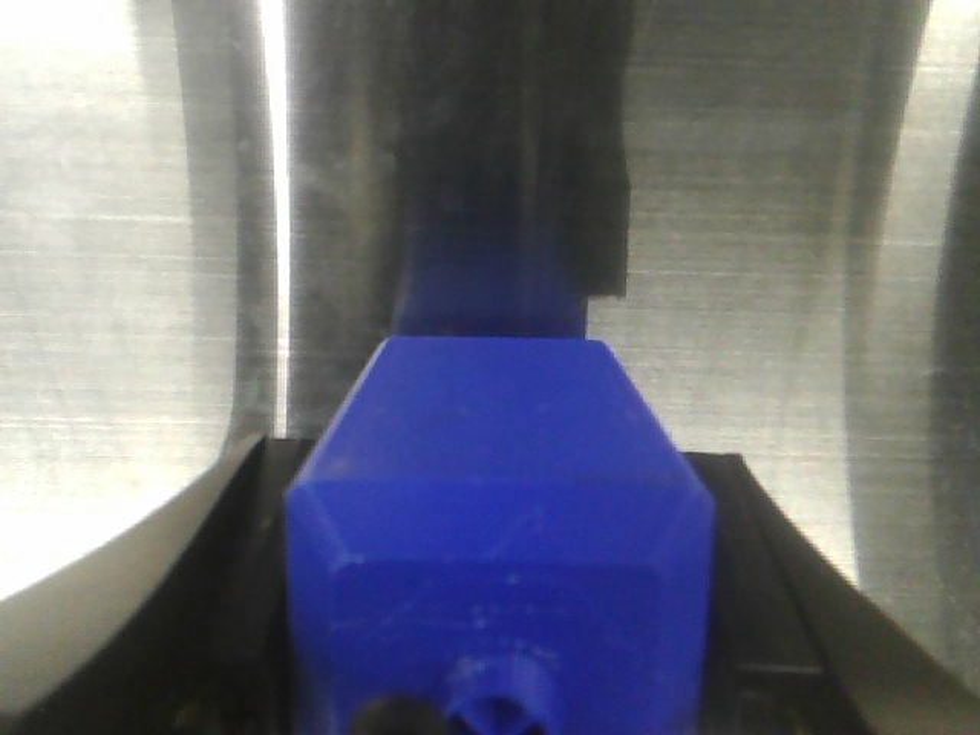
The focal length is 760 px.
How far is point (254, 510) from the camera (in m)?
0.10
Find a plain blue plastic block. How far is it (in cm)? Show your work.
Pixel: (498, 519)
Edges: (288, 535), (709, 535)
Size in pixels = 709 - 288 = 421 px
True size ~ 4.2 cm
Distance = focal length * true size / size in pixels = 760 * 4.2 / 421 = 7.6 cm
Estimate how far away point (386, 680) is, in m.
0.07
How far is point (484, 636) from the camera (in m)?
0.07
